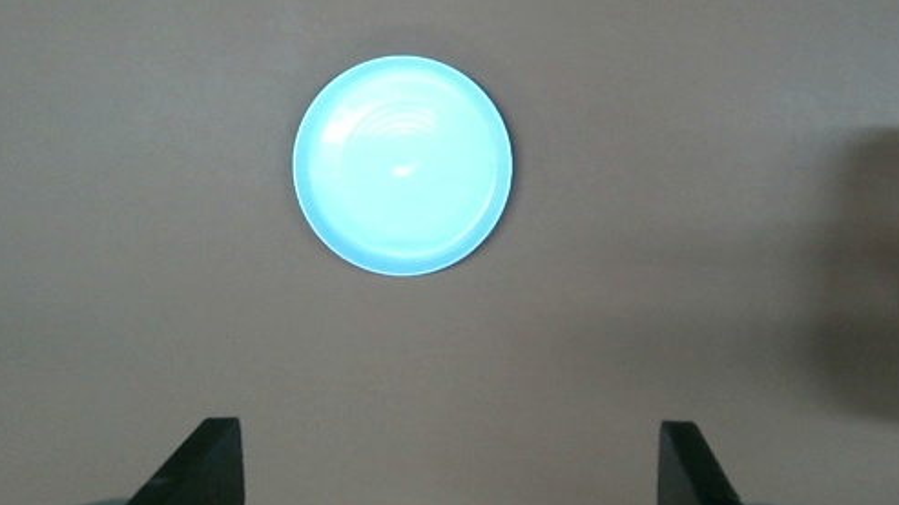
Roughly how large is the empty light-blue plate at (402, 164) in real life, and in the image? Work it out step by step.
Real span ≈ 18.9 cm
Edge pixels: (292, 166), (513, 166)
Span in the image = 513 − 292 = 221 px
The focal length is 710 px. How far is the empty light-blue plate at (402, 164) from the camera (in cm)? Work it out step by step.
Distance = focal length × real span / span in the image = 710 × 18.9 / 221 = 60.7 cm
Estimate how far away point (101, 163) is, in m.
0.62
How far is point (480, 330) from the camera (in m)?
0.62
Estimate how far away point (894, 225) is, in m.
0.61
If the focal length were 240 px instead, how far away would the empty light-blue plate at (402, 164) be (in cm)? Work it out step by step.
Distance = focal length × real span / span in the image = 240 × 18.9 / 221 = 20.5 cm
